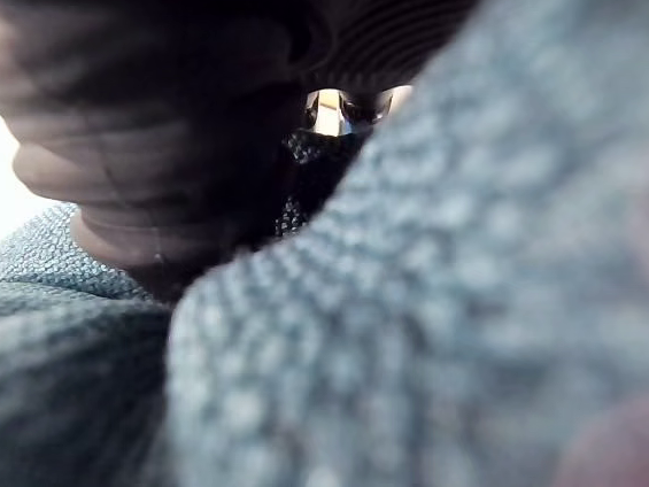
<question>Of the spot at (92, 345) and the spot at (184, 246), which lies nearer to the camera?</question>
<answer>the spot at (92, 345)</answer>
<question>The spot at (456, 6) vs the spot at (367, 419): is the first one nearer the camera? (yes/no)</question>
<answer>no</answer>
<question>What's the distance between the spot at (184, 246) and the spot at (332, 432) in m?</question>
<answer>0.040 m</answer>
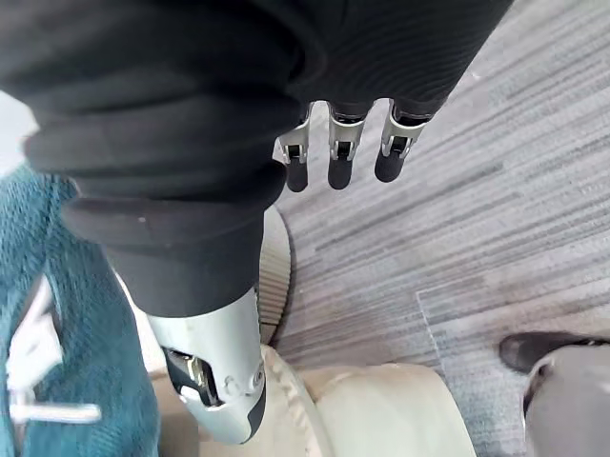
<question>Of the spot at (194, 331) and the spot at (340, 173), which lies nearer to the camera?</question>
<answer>the spot at (194, 331)</answer>
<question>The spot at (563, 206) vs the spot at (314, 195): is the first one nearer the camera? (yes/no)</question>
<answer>yes</answer>
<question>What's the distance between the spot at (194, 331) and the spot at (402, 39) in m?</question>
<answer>0.083 m</answer>
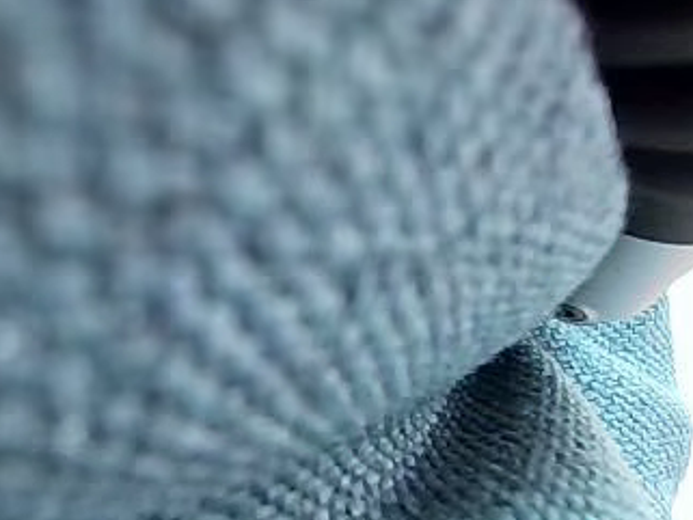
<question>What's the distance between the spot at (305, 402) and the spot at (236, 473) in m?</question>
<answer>0.010 m</answer>
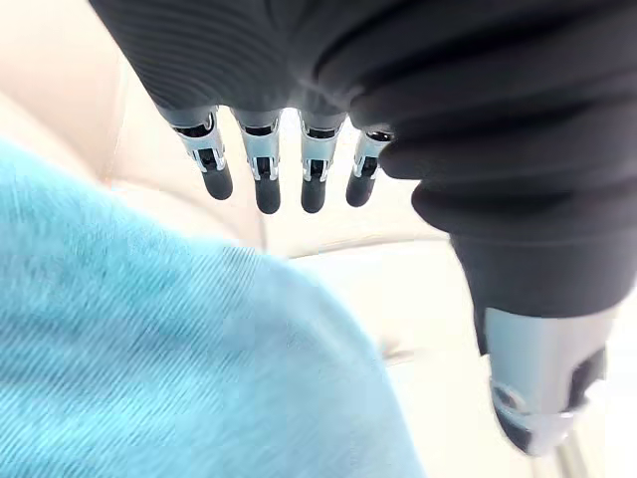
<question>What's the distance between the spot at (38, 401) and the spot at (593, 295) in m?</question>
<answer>0.129 m</answer>
